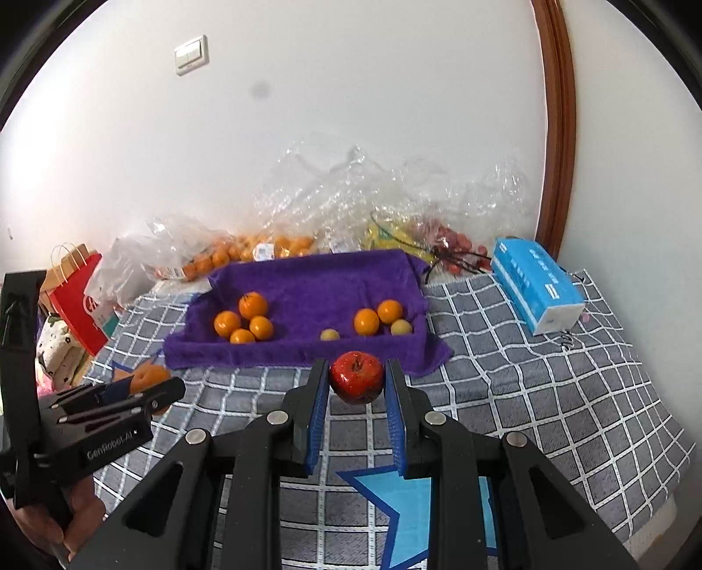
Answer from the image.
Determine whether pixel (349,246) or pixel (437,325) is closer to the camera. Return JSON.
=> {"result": "pixel (437,325)"}
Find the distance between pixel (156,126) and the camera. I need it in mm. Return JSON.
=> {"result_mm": 410}
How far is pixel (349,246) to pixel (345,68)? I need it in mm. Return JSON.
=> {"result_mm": 367}
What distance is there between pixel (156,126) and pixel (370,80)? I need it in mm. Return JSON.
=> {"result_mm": 505}
